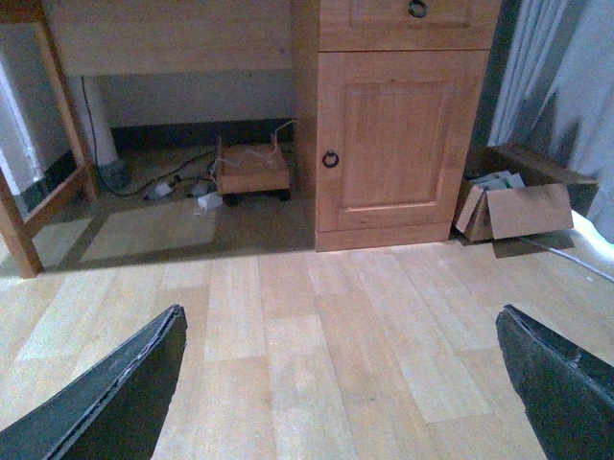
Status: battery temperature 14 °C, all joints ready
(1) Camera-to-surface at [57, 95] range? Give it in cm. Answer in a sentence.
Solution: The depth of the surface at [57, 95] is 129.5 cm.
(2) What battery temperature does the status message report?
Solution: 14 °C
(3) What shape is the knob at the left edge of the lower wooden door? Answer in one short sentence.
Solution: The knob is round.
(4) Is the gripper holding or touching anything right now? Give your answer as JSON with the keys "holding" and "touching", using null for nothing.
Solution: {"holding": null, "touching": null}
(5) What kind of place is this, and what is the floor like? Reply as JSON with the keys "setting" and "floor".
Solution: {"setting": "indoor room", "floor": "light wood-look planks"}
